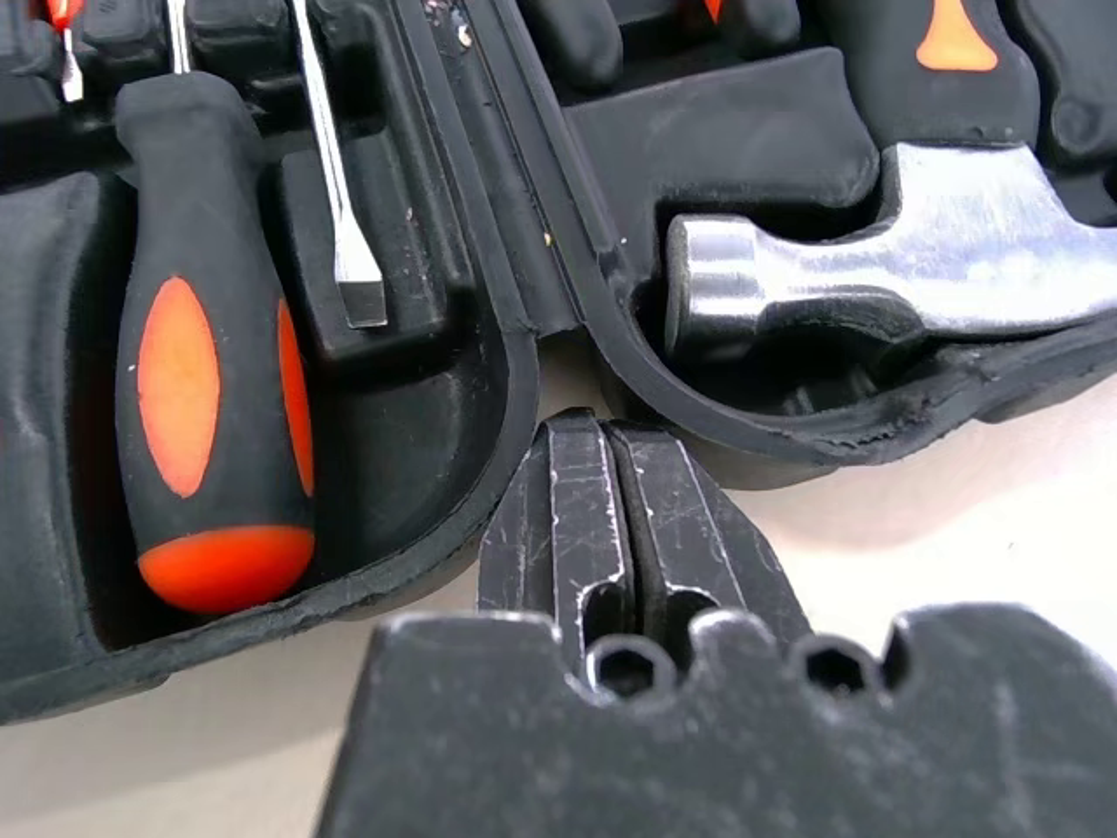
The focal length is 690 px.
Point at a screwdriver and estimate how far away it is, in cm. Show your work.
Position in the image: (212, 388)
Opposite edges: (124, 312), (284, 300)
Apparent span = √((284 - 124)² + (312 - 300)²) = 160 px
Physical span ≈ 2.2 cm
Depth = focal length × physical span / apparent span = 690 × 2.2 / 160 = 9.5 cm
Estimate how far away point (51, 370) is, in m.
0.100
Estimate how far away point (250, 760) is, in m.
0.106
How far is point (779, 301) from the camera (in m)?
0.111
